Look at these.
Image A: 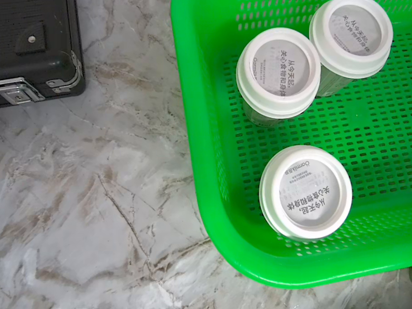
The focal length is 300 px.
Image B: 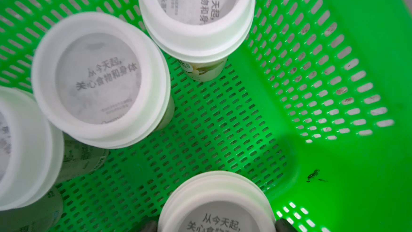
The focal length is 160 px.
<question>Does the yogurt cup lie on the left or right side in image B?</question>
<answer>left</answer>
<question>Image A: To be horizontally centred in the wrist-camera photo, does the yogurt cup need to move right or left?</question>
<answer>left</answer>
